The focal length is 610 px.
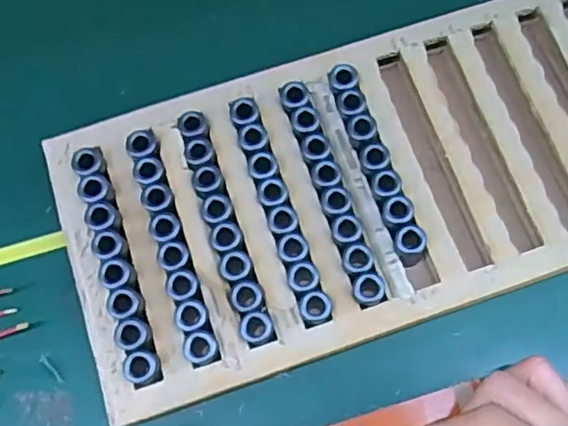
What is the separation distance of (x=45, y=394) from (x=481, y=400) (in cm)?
24.0

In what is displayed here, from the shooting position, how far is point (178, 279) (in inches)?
13.30

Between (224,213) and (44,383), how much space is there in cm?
14.0

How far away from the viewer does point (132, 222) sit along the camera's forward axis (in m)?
0.364

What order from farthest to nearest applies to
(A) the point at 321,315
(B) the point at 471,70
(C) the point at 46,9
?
(C) the point at 46,9 > (B) the point at 471,70 > (A) the point at 321,315

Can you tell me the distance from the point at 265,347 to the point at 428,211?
0.119 meters

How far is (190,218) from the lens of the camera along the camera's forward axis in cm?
35.3

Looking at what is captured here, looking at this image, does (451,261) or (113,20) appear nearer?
(451,261)

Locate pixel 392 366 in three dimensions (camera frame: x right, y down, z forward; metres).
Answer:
(0.062, 0.087, 0.341)

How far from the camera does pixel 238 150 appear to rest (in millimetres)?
365

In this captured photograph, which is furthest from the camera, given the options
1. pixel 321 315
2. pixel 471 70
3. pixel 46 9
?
pixel 46 9

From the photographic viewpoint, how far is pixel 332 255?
0.341m

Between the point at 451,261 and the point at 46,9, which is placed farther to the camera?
the point at 46,9

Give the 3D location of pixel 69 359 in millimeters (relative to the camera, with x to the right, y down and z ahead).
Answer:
(-122, 84, 362)

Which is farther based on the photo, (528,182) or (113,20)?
(113,20)

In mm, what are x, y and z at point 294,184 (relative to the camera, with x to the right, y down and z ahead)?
(7, -16, 358)

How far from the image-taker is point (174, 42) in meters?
0.457

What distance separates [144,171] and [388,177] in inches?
5.50

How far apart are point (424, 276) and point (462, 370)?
59mm

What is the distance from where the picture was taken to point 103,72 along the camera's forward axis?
17.61 inches

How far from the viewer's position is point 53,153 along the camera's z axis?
0.380 m

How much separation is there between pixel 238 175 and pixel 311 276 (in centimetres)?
7.5

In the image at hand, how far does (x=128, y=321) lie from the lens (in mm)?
332
